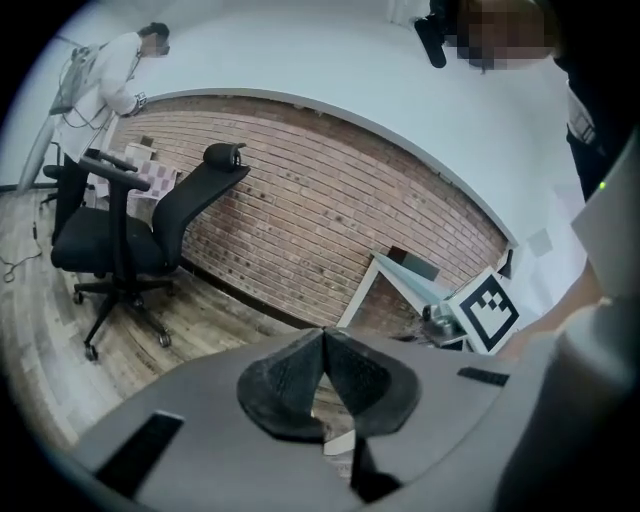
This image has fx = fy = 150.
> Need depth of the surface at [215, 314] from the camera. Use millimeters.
815 mm.
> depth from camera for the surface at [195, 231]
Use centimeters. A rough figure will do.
96 cm.
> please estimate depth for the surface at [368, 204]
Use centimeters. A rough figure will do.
88 cm.
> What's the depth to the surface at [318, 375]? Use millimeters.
94 mm.
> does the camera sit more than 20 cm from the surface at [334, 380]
No.
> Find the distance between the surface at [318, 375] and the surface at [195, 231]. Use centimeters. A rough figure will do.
133 cm.
